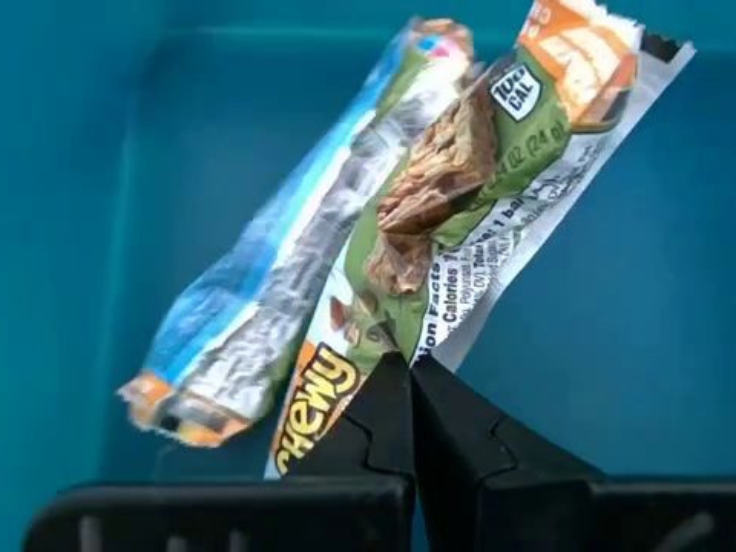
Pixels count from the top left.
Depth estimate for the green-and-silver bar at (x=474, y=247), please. 0.104 meters.
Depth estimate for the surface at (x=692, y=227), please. 0.159 meters.
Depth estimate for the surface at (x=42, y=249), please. 0.119 meters.
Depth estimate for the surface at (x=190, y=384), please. 0.124 meters.
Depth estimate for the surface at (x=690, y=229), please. 0.159 meters.
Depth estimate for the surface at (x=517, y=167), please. 0.090 meters.
